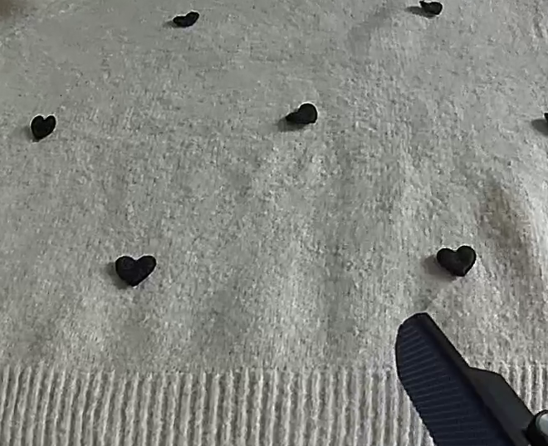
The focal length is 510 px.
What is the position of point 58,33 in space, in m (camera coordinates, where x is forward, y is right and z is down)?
(0.354, -0.165, -0.147)

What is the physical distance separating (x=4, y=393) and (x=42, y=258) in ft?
0.241

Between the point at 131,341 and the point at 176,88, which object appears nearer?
the point at 131,341

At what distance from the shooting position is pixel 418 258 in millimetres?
235

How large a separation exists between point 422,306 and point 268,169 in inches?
4.18

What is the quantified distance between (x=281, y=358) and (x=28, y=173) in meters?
0.180

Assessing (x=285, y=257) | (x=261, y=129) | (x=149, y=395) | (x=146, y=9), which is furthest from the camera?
(x=146, y=9)

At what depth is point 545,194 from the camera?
0.819 feet

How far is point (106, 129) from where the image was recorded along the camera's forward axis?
29.1 centimetres

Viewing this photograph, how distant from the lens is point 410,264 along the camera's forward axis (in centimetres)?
23.4

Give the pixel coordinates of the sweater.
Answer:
(272, 173)

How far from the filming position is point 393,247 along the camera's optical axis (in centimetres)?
23.9

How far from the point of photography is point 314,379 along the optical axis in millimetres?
205

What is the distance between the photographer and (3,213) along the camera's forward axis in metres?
0.258

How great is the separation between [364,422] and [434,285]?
0.071 meters

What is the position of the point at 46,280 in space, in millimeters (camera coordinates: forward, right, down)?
(232, -109, 30)

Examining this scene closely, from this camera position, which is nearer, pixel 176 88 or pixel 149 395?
pixel 149 395

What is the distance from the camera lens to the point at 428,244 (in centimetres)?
23.9
